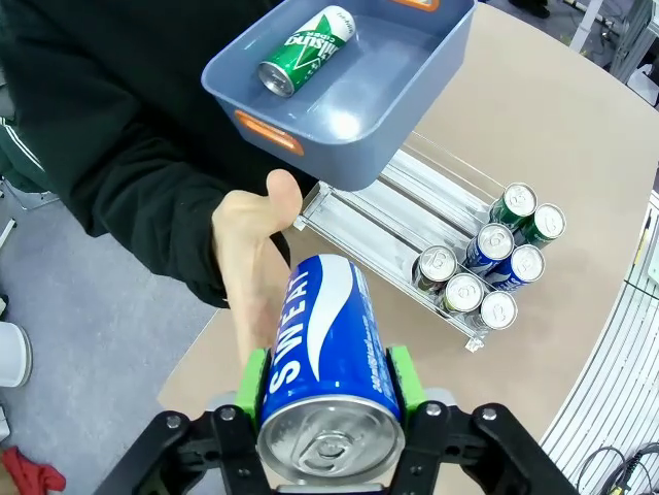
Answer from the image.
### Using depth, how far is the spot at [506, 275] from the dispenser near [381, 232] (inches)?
9

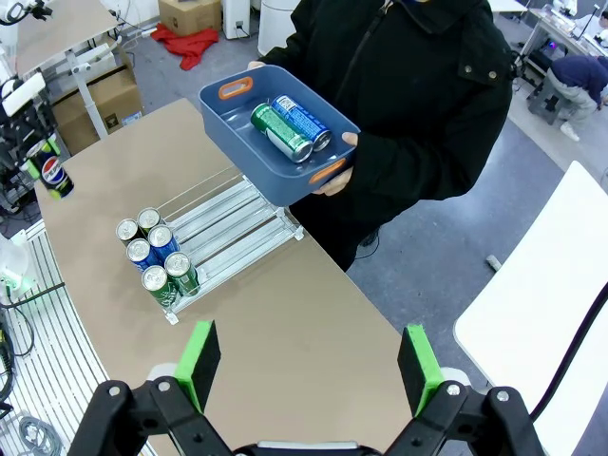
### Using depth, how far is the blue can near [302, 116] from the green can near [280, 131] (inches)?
2

